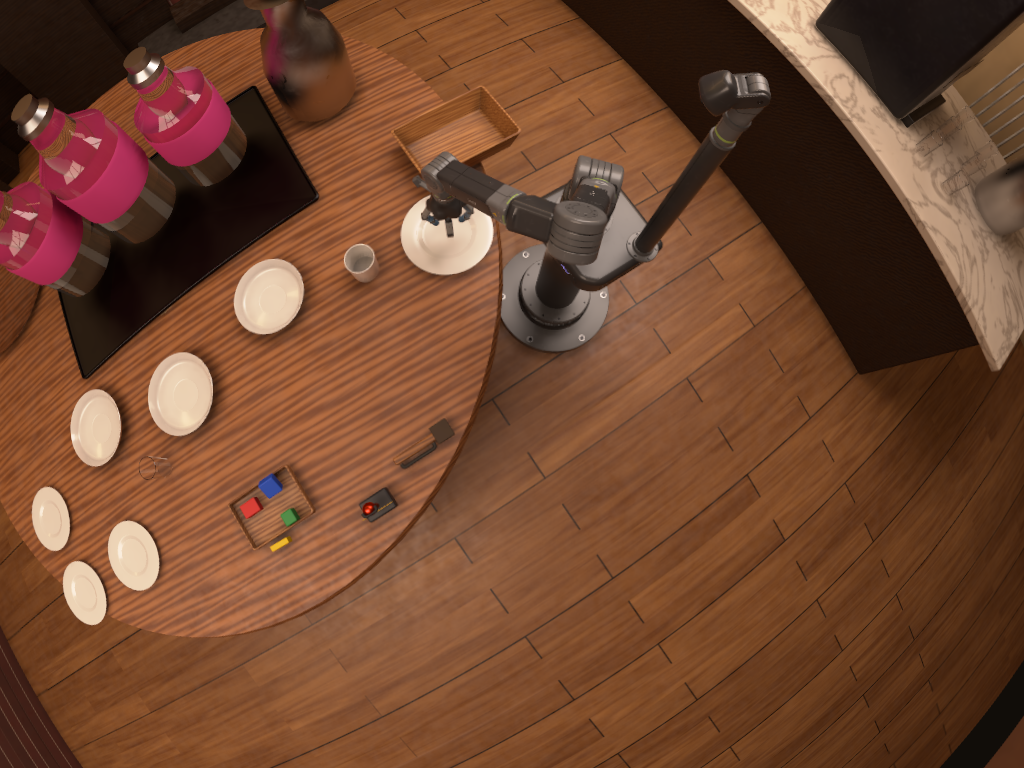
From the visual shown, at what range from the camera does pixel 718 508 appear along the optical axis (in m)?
2.093

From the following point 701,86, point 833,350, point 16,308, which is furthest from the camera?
point 833,350

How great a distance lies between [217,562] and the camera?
1245 millimetres

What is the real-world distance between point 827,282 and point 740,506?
3.707ft

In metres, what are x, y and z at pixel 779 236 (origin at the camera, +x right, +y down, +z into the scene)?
(1.313, -0.724, 2.225)

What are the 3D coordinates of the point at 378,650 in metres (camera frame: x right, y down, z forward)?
(-0.568, 1.135, 1.942)

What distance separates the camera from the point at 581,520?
206.0 centimetres

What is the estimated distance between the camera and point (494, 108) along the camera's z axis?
1395mm

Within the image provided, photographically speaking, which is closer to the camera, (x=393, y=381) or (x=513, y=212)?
(x=513, y=212)

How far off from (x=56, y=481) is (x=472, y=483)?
1606 millimetres

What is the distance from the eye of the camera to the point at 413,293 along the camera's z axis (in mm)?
1374

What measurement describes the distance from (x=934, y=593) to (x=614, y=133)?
3113mm

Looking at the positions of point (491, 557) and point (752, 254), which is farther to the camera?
point (752, 254)

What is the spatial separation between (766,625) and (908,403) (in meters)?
1.412

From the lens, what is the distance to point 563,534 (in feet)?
6.723

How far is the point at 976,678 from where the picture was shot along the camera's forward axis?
2.010m

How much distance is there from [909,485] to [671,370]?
156.1cm

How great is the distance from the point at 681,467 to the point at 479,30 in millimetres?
2491

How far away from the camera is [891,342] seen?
188.2 cm

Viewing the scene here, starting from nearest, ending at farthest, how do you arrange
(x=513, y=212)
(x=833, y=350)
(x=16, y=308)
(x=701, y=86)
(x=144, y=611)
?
(x=701, y=86), (x=513, y=212), (x=144, y=611), (x=16, y=308), (x=833, y=350)

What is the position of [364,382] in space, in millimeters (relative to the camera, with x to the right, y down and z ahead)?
(-393, -4, 1336)

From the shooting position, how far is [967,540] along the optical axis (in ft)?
6.983

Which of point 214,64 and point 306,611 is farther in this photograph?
point 214,64
